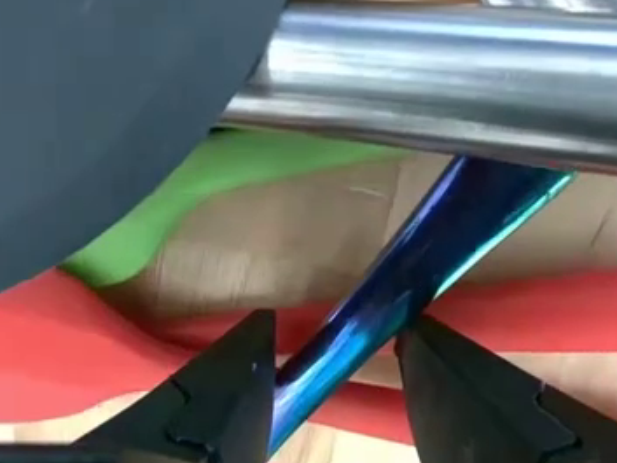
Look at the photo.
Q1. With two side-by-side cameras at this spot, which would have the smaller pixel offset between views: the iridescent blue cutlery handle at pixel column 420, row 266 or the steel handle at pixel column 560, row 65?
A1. the iridescent blue cutlery handle

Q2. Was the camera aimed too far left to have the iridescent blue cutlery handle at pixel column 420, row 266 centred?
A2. yes

